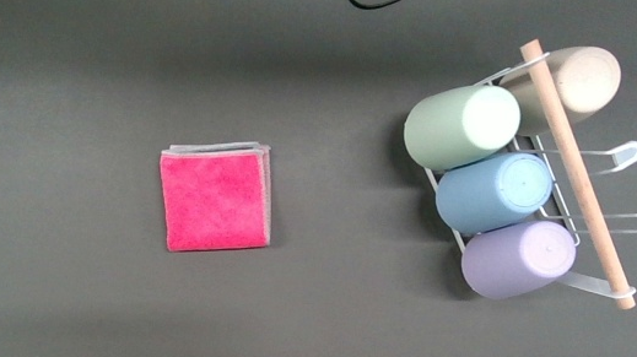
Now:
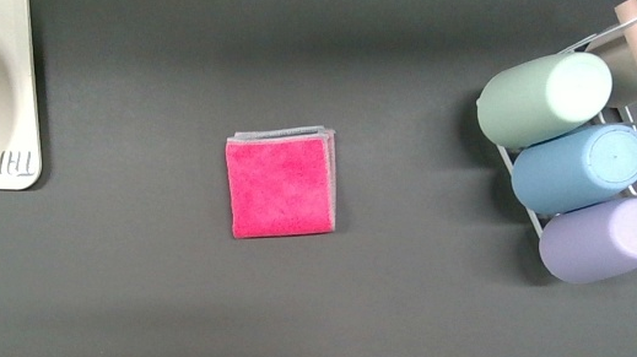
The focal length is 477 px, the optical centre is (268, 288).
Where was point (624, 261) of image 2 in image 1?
[534, 279]
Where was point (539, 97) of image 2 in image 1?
[457, 125]
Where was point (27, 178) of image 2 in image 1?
out of view
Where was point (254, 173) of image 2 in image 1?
[189, 187]
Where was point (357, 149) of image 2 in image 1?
[292, 165]
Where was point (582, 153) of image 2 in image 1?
[496, 179]
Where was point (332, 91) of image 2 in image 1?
[267, 108]
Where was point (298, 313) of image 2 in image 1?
[234, 327]
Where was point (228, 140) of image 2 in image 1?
[163, 152]
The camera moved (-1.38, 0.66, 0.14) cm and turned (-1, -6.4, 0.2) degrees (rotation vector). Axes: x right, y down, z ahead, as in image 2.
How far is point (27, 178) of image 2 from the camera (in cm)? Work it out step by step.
In image 1: out of view, so can't triangulate
Depth by eye: about 59.8 cm
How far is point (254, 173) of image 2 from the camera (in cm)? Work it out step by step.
In image 1: (189, 187)
Lens distortion: small
Without the rotation = (189, 187) rotated by (1, 6.4, -0.2) degrees = (242, 180)
Shift in x = 242 - 254 = -12 px
Pixels from centre = 242 - 268 = -26 px
Depth = (focal length * move right - pixels from centre * move ahead) / shift = (477 * (-1.38) - (-26) * 0.14) / (-12) = (-658.26 - (-3.64)) / (-12) = -654.62 / (-12) = 54.6 cm
